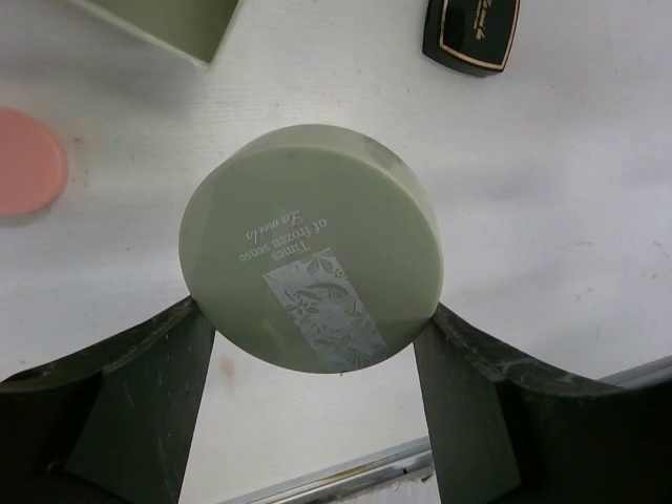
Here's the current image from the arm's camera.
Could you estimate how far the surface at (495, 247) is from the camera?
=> about 36.1 cm
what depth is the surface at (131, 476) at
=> about 8.8 cm
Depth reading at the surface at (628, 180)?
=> about 41.1 cm
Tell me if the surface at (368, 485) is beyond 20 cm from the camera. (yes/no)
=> yes
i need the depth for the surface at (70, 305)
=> about 24.6 cm
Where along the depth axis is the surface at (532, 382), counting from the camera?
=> about 6.9 cm
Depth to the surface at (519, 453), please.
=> about 6.3 cm
